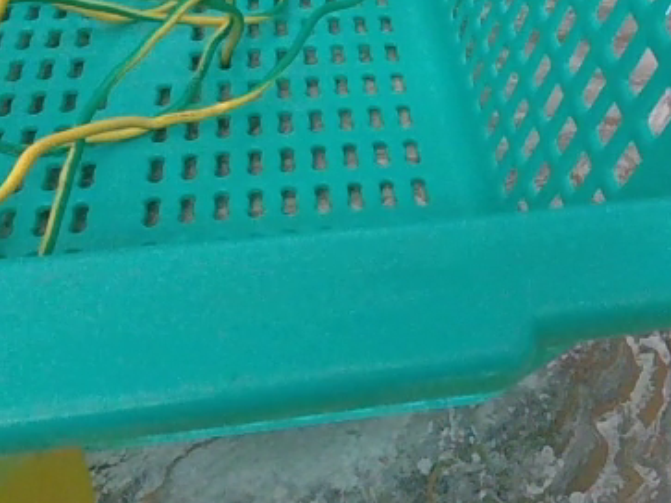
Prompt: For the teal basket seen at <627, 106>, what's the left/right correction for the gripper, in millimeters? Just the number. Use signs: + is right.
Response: 35

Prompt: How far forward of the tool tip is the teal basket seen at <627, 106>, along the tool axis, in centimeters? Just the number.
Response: 6.1

